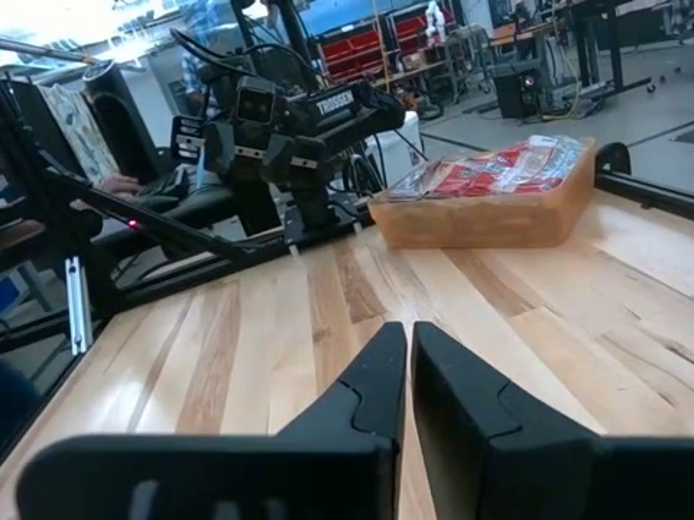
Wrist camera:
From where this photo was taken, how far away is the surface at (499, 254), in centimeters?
54.1 cm
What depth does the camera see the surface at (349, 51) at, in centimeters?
469.2 cm
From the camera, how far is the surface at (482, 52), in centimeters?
464.5 cm
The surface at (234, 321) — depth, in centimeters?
61.2 cm
